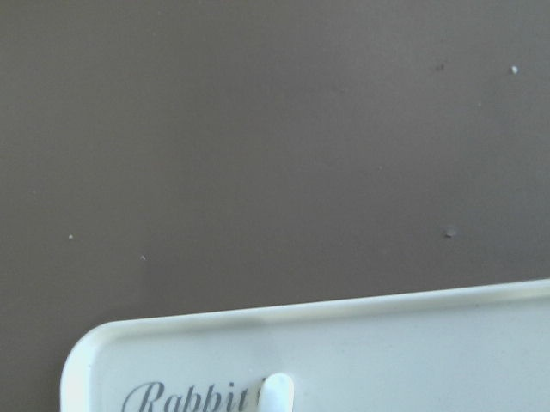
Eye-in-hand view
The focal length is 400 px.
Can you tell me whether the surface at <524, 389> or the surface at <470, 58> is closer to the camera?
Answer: It's the surface at <524, 389>.
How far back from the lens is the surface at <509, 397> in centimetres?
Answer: Close to 18.6 centimetres.
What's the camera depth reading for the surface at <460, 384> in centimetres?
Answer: The camera is 19.1 centimetres from the surface at <460, 384>.
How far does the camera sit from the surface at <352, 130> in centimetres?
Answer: 22.4 centimetres from the camera.
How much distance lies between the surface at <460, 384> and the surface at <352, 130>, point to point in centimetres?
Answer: Approximately 14.1 centimetres.
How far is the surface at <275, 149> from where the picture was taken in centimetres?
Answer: About 23.2 centimetres.
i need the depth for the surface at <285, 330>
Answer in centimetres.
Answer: Around 21.1 centimetres.
